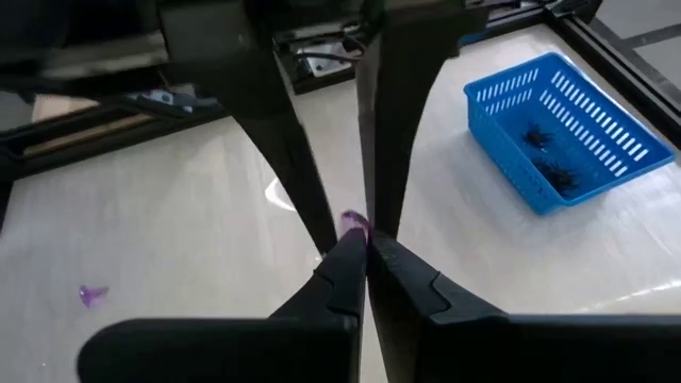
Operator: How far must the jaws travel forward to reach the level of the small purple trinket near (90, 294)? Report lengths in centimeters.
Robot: 19cm
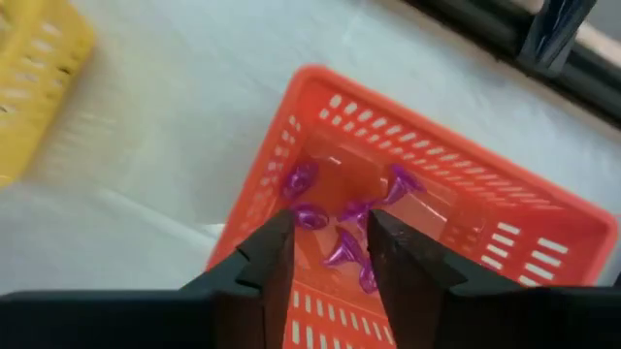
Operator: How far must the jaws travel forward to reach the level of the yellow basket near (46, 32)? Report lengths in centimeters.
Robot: 3cm
